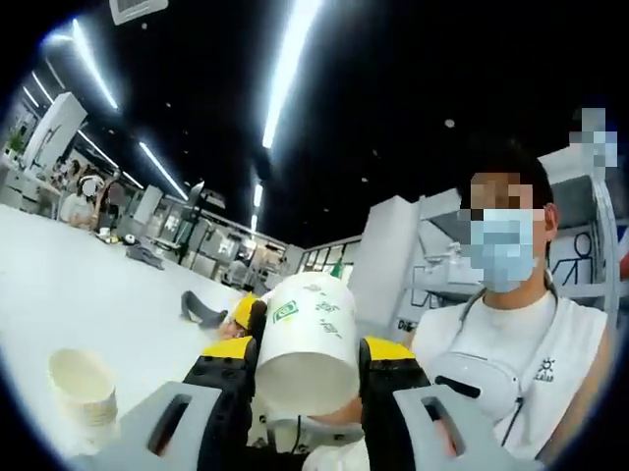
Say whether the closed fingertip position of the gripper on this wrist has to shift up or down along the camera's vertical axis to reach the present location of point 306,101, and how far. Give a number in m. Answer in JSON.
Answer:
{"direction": "up", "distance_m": 1.631}

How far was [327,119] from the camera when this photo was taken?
6.780 ft

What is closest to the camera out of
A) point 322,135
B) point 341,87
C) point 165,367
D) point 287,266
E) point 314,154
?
point 165,367

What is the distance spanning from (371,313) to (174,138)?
4.56m

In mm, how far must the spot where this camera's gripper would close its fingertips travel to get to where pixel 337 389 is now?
47

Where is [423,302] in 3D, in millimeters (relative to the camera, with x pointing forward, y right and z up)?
(1771, 1080, -557)

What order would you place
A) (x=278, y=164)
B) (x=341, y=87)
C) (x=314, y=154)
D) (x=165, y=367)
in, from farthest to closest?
(x=278, y=164) > (x=314, y=154) > (x=341, y=87) > (x=165, y=367)

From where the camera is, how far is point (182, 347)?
382mm

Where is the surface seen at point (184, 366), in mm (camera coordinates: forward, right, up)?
(312, -261, -247)

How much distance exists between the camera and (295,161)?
9.957 ft

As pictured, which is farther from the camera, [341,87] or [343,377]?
[341,87]

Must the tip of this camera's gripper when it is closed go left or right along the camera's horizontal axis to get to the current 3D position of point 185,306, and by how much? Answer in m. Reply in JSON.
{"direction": "left", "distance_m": 0.407}

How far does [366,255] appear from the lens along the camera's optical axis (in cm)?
290.6

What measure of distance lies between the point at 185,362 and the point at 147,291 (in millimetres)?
443

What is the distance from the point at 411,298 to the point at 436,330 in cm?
184.7

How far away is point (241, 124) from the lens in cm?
244.7

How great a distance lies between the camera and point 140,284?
23.87 inches

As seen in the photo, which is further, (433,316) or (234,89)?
(234,89)

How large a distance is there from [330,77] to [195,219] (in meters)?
1.91

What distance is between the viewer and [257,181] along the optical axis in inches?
153.05

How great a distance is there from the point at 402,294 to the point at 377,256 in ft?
4.22

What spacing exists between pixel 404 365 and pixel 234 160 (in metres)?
3.98

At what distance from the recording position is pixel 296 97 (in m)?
1.86

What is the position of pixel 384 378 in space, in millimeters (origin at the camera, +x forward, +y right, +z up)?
(68, 29, -54)

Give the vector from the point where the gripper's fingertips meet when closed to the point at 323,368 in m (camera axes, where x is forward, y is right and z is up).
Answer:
(-0.043, 0.008, -0.005)

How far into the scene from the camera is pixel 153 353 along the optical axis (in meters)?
0.29
